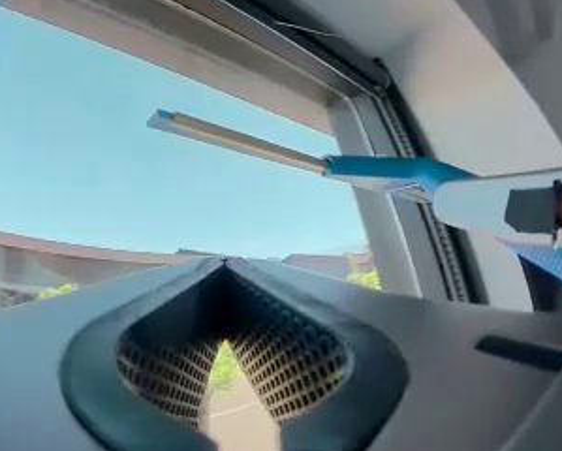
[INFO] point-to-point distance the spot at [305, 215]–the squeegee located at [373, 170] (centimeters): 44
[INFO] Distance (the spot at [117, 324], the spot at [187, 342]) (centimeters): 3
[INFO] the spot at [117, 324] distance from lens (centimeters): 7
